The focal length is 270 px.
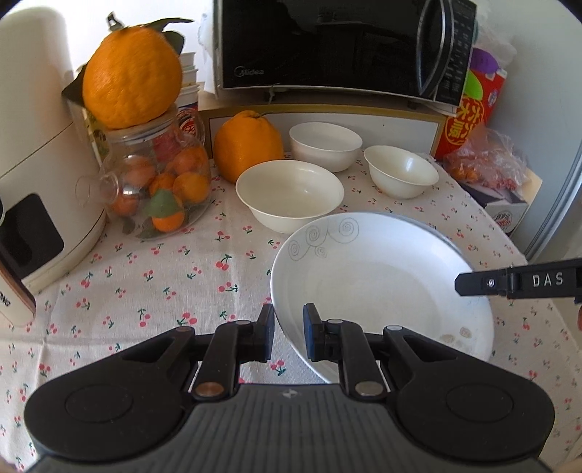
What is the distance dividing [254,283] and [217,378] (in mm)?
176

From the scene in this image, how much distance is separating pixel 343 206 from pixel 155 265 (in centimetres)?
23.0

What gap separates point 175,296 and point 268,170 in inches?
7.10

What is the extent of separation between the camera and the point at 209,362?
0.071 m

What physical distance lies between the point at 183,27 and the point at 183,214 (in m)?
0.490

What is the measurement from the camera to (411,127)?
472 mm

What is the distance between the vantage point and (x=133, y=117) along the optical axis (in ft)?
0.593

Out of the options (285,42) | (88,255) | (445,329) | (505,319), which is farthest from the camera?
(285,42)

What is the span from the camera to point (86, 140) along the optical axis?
0.738 ft

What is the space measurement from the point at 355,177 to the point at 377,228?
186mm

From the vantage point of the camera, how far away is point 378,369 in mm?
68

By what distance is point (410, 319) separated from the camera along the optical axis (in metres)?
0.194

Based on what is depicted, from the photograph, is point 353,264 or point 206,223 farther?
point 206,223

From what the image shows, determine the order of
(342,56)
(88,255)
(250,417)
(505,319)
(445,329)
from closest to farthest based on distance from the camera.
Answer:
(250,417) < (445,329) < (505,319) < (88,255) < (342,56)

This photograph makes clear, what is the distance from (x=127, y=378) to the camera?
5.7 centimetres

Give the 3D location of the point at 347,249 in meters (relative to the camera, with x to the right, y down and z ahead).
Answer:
(0.050, 0.002, 0.225)

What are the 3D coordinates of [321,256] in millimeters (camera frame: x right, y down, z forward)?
(26, 7, 215)

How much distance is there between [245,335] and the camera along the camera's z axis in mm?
100

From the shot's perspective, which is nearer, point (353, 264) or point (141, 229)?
point (353, 264)

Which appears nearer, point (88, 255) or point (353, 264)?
point (353, 264)

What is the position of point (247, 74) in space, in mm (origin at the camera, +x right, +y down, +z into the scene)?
(-55, -233, 310)

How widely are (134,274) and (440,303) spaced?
0.914ft

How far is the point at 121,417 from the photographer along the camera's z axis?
43 mm
